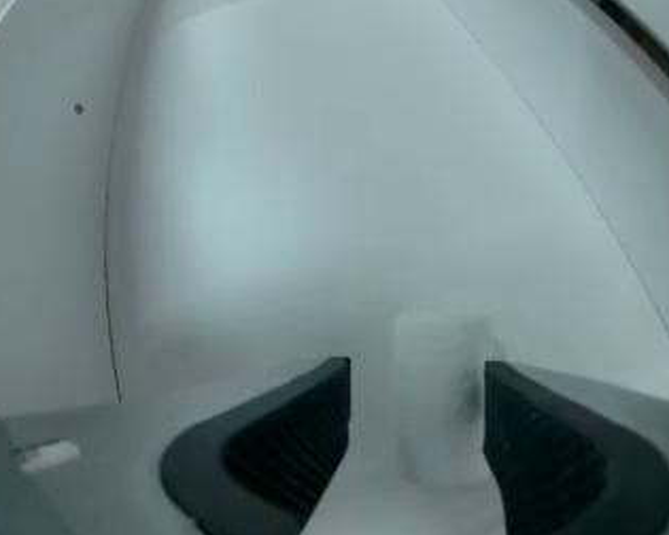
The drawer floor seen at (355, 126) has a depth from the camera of 17.1 cm.
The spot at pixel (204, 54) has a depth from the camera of 20.7 cm.
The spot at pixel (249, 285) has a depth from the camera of 15.6 cm.
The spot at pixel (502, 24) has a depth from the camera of 14.5 cm.
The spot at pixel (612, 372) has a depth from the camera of 11.6 cm.
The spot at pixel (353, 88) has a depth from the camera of 17.9 cm.
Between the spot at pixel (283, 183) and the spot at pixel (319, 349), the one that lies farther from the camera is the spot at pixel (283, 183).
